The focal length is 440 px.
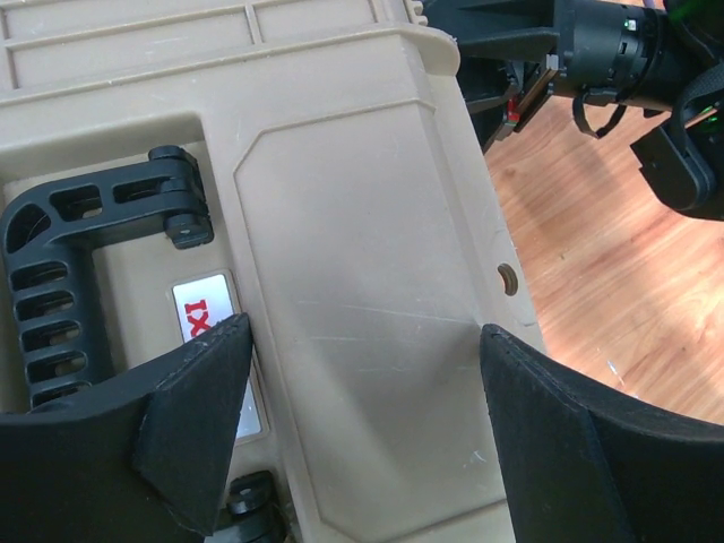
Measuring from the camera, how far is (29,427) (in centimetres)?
5.1

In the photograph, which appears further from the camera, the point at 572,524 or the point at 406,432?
the point at 406,432

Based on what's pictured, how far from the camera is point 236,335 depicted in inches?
5.04

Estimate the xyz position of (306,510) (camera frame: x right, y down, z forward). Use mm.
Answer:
(-20, 74, 138)

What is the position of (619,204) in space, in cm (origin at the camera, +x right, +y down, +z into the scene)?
(23.0, -6.6, 40.3)

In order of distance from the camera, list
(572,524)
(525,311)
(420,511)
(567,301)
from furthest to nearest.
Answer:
(567,301) → (525,311) → (420,511) → (572,524)

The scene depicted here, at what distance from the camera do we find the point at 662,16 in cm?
25.7

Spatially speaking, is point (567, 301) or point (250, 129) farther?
point (567, 301)

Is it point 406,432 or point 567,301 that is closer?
point 406,432

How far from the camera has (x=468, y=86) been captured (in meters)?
0.289

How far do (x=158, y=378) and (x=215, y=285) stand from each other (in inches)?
2.71

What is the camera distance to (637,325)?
0.386 meters

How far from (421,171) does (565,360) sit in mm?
280

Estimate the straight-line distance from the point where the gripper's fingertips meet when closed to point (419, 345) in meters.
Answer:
0.019

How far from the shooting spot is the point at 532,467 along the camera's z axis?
0.097m

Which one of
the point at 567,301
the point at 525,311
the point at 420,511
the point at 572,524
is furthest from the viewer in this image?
the point at 567,301

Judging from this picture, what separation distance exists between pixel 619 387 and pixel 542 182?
0.626 feet

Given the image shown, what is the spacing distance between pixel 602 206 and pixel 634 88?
0.481 feet

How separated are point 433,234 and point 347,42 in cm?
8.4

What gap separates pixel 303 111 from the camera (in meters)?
0.164

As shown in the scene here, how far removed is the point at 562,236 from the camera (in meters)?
0.392

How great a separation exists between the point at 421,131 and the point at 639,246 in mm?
325

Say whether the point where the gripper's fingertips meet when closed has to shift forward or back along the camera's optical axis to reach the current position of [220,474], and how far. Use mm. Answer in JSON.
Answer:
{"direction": "back", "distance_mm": 35}

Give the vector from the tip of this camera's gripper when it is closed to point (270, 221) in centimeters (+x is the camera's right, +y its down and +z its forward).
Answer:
(-3.4, -3.7, 0.5)

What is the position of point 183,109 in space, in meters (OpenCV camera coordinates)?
(-0.068, -0.061, 0.160)

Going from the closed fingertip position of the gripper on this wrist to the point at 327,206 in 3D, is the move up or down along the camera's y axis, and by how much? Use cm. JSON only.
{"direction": "up", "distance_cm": 4.3}

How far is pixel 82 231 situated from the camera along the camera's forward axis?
149mm
